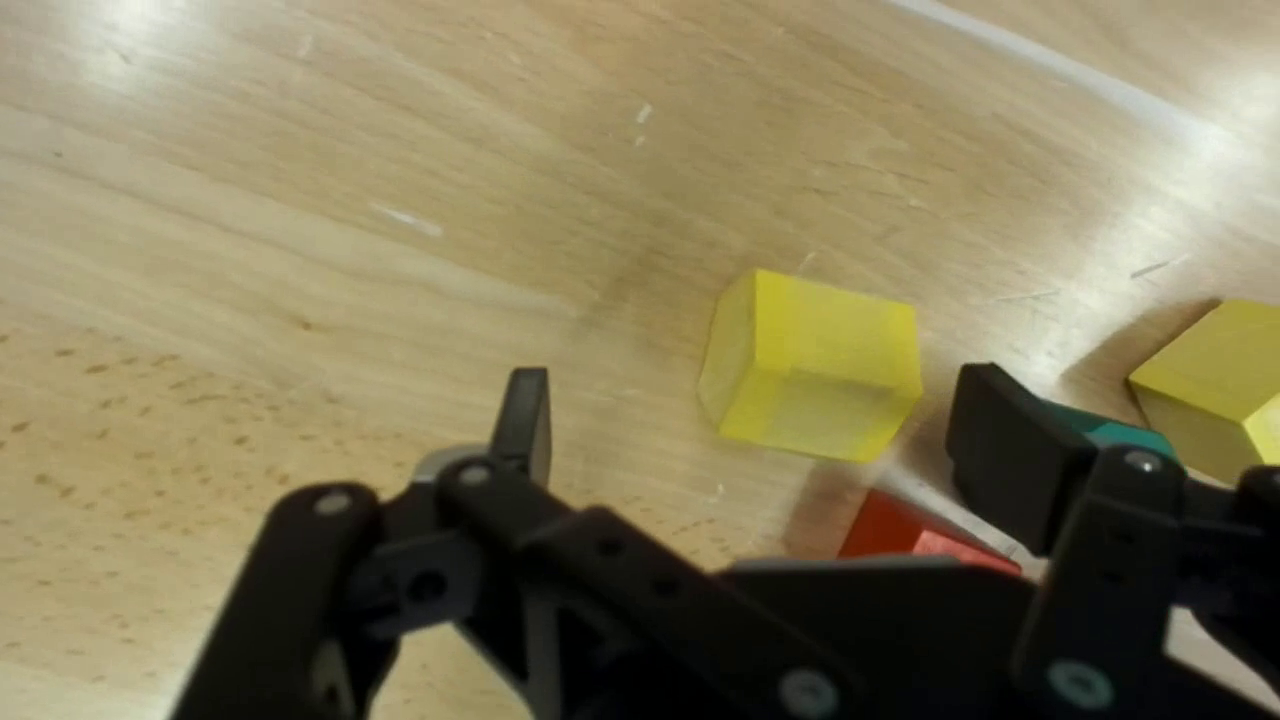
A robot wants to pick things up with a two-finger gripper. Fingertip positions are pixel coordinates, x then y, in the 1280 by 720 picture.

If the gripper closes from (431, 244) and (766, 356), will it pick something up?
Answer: No

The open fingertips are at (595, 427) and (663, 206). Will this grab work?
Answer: No

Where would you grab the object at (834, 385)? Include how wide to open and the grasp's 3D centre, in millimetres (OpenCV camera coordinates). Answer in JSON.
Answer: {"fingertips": [[630, 306], [936, 399]], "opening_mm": 87, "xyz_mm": [38, -2, 188]}

